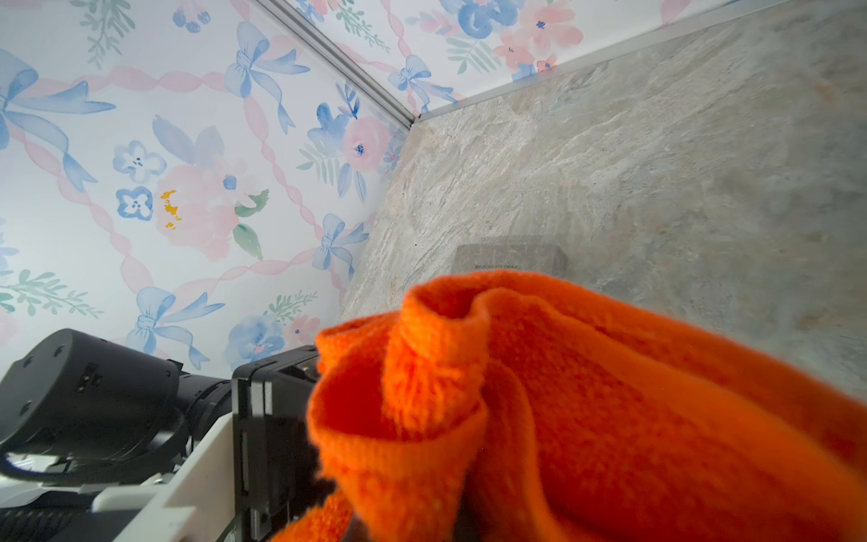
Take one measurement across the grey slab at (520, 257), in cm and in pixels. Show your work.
True size ≈ 16.3 cm
Edge pixels: (454, 255), (568, 260)
Size in the image = sqrt((568 - 454)^2 + (260 - 255)^2) = 114 px
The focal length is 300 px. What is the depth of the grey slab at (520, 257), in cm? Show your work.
Depth = focal length * true size / size in the image = 300 * 16.3 / 114 = 42.9 cm
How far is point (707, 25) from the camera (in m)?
0.345
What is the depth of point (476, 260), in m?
0.442
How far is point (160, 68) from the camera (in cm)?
57.4
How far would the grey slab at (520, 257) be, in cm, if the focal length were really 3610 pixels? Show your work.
Depth = focal length * true size / size in the image = 3610 * 16.3 / 114 = 516.2 cm
